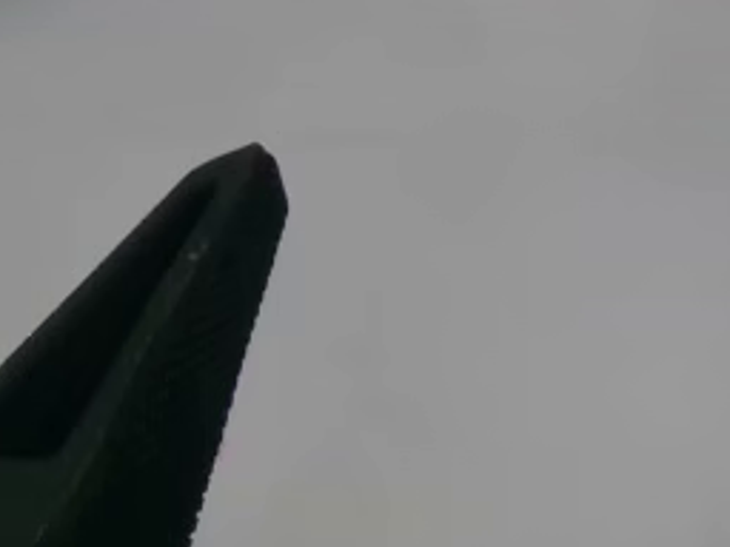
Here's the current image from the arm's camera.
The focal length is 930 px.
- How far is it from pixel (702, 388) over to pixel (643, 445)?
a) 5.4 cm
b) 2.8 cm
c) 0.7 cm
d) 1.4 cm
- b
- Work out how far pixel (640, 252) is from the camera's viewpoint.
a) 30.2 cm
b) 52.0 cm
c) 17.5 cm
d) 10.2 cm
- a
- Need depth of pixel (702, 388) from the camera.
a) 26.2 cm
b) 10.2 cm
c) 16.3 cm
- a
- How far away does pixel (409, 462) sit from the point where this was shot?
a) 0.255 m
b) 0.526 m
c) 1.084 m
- a
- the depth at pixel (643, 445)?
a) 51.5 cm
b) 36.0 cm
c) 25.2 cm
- c
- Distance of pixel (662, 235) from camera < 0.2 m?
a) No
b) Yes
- a
